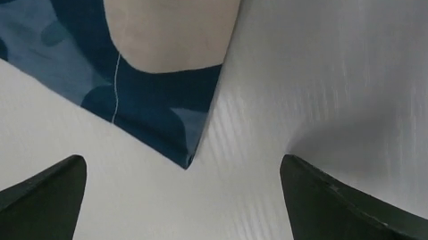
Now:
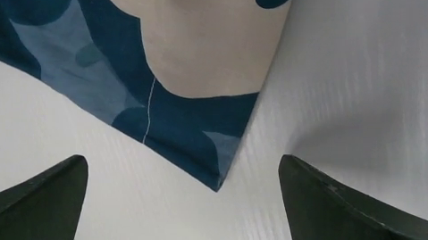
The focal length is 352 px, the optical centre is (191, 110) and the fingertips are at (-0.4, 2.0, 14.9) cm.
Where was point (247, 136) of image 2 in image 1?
[214, 111]
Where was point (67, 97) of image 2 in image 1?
[36, 79]
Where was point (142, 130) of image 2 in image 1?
[111, 109]
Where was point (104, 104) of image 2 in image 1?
[72, 84]
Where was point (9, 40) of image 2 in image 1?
out of view
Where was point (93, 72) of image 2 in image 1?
[59, 51]
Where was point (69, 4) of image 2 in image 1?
out of view
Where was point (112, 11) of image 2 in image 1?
out of view
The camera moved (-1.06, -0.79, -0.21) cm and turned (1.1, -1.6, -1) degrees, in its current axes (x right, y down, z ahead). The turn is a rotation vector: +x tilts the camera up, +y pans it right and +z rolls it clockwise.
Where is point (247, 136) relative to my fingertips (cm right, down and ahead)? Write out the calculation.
Match in image 1: (214, 111)
Lens distortion: small
Corrected for the turn = (214, 111) rotated by (-1.1, 1.6, 1) degrees = (224, 118)
Parallax in x = 224 - 247 = -23 px
Pixels from centre = 224 - 191 = 33 px
Depth = (focal length * move right - pixels from centre * move ahead) / parallax = (352 * (-1.06) - 33 * (-0.21)) / (-23) = (-373.12 - (-6.93)) / (-23) = -366.19 / (-23) = 15.9 cm
Right of the camera = (x - centre x) * depth / focal length = (247 - 191) * 15.9 / 352 = 2.5 cm
Down from the camera = (y - centre y) * depth / focal length = (136 - 110) * 15.9 / 352 = 1.2 cm
From the fingertips = (right, down, depth) - fingertips = (2.5, 1.2, 15.9) - (-0.4, 2.0, 14.9) = (2.9, -0.8, 1.0) cm
Between the fingers? maybe
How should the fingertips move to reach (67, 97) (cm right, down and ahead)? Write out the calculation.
Match in image 1: (36, 79)
Lens distortion: small
Corrected for the turn = (36, 79) rotated by (-1.1, 1.6, 1) degrees = (48, 84)
Parallax in x = 48 - 67 = -19 px
Pixels from centre = 48 - 191 = -143 px
Depth = (focal length * move right - pixels from centre * move ahead) / parallax = (352 * (-1.06) - (-143) * (-0.21)) / (-19) = (-373.12 - 30.03) / (-19) = -403.15 / (-19) = 21.2 cm
Right of the camera = (x - centre x) * depth / focal length = (67 - 191) * 21.2 / 352 = -7.5 cm
Down from the camera = (y - centre y) * depth / focal length = (97 - 110) * 21.2 / 352 = -0.8 cm
From the fingertips = (right, down, depth) - fingertips = (-7.5, -0.8, 21.2) - (-0.4, 2.0, 14.9) = (-7.1, -2.8, 6.3) cm
Between the fingers? no
